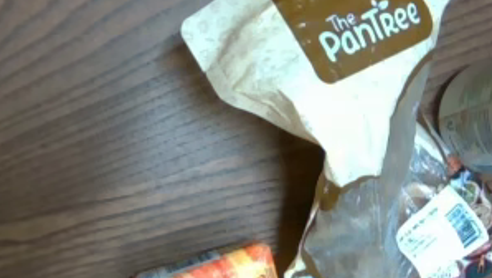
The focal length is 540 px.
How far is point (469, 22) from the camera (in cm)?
32.2
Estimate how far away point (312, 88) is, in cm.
23.2
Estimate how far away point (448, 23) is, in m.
0.320
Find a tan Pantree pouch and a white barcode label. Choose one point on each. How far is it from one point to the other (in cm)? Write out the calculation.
Tan Pantree pouch: pixel (311, 42), depth ≈ 23.5 cm
White barcode label: pixel (443, 232), depth ≈ 29.4 cm
Difference in the image plane ≈ 12.4 cm
Depth difference = 29.4 - 23.5 = 5.9 cm
Straight-line distance = sqrt(difference in the image plane^2 + depth difference^2) = sqrt(12.4^2 + 5.9^2) = 13.7 cm
